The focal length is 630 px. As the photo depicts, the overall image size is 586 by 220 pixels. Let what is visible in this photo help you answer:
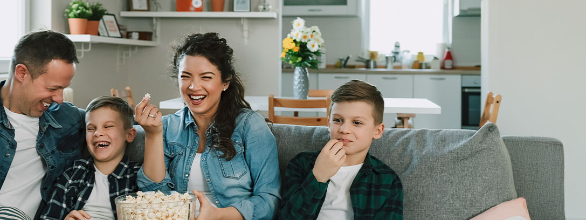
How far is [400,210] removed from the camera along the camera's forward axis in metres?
1.74

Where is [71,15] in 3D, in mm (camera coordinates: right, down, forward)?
(-1366, -581, 3803)

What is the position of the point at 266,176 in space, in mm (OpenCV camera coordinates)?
(-78, 193, 1813)

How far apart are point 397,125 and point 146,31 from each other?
2.12 m

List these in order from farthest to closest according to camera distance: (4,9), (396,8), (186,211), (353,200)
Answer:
1. (396,8)
2. (4,9)
3. (353,200)
4. (186,211)

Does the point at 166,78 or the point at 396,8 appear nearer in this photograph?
the point at 166,78

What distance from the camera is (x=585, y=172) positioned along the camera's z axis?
13.0 feet

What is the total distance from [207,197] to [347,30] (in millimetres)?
5429

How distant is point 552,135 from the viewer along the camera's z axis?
3.99 metres

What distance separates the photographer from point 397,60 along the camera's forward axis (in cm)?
703

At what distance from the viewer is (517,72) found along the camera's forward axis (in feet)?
13.0

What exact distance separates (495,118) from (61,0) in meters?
2.75

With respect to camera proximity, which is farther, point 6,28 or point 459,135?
point 6,28

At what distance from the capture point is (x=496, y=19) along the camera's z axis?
391 cm

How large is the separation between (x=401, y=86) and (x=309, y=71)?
0.97 metres

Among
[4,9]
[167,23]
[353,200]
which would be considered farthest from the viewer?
[167,23]

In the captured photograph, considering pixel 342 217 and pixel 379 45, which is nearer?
pixel 342 217

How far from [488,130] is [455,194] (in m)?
0.23

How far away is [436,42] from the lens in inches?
276

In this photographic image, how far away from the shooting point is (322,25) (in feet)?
23.4

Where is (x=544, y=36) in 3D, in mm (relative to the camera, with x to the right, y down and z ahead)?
(1518, -443, 3905)

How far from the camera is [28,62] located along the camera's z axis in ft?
5.88

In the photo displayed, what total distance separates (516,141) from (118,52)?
12.0ft
